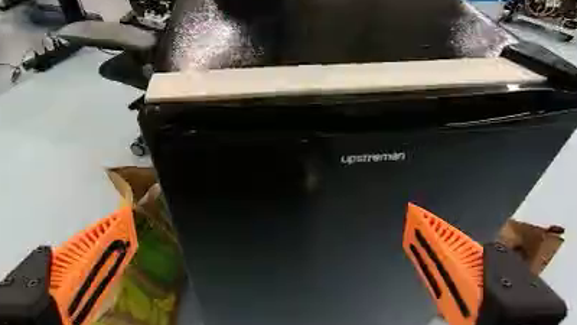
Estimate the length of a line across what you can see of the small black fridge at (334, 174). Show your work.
Actual size ≈ 44.1 cm
Edge pixels: (161, 180), (546, 168)
Size in the image = √((546 − 161)² + (180 − 168)²) = 385 px
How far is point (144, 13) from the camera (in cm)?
227.6
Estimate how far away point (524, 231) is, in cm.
79.3
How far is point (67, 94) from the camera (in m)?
1.72
